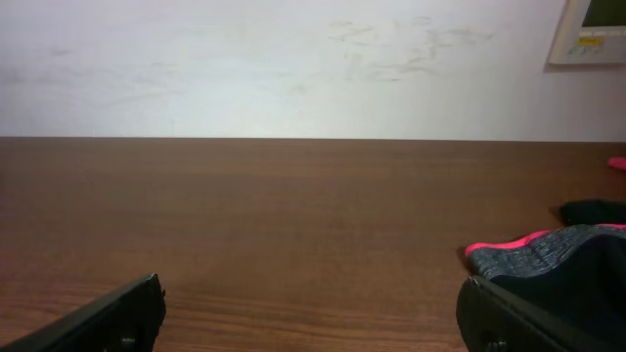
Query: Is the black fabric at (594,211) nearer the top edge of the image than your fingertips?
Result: Yes.
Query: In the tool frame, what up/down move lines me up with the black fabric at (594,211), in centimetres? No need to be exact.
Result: In the gripper's own frame, the vertical correction needed to align with the black fabric at (594,211) is 12 cm down.
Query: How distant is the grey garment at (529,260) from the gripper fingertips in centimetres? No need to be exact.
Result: Roughly 32 cm.
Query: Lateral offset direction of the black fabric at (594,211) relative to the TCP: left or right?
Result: It's right for the black fabric at (594,211).
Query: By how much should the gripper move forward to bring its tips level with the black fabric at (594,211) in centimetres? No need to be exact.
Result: About 25 cm.
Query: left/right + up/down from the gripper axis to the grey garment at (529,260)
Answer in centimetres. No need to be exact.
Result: It's 22 cm to the right and 14 cm down in the gripper's frame.
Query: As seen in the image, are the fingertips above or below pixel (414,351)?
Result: In the image, the fingertips are above pixel (414,351).
